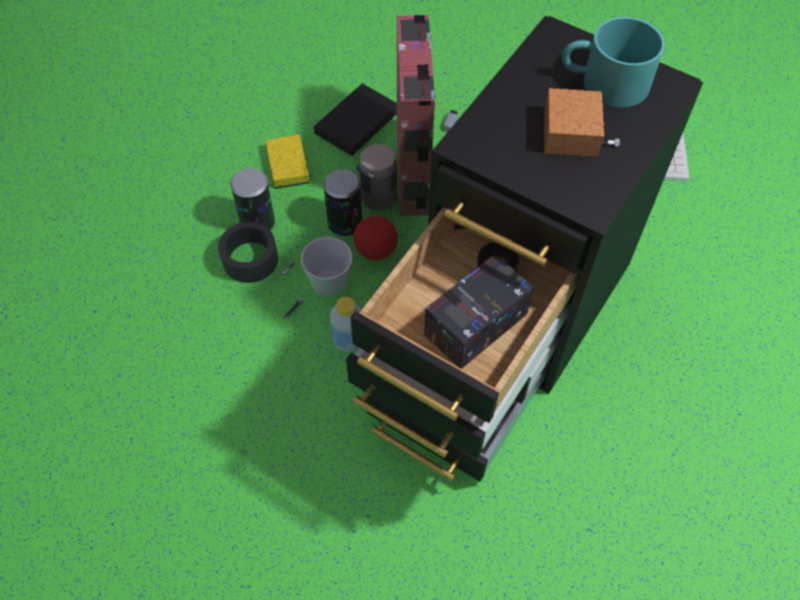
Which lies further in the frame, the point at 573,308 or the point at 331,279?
the point at 331,279

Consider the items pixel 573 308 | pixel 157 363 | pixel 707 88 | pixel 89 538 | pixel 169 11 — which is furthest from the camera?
pixel 169 11

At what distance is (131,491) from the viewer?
1361 mm

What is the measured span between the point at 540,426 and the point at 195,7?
123.0 cm

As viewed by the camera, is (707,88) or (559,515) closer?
(559,515)

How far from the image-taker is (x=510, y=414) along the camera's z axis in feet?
4.44

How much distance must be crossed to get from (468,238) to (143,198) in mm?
718

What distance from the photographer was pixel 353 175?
1.54 meters

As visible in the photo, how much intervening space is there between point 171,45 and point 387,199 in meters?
0.66

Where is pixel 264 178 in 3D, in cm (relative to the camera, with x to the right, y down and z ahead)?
(-24.0, -21.5, 153.8)

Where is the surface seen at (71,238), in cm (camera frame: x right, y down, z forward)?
(-61.2, -11.5, 161.8)

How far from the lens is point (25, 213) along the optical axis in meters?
1.65

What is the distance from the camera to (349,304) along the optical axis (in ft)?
4.63

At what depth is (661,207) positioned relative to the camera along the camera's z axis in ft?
5.45

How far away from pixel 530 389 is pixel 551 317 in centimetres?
24.3

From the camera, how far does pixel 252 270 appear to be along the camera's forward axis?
1.53 meters

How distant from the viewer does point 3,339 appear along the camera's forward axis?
1504mm
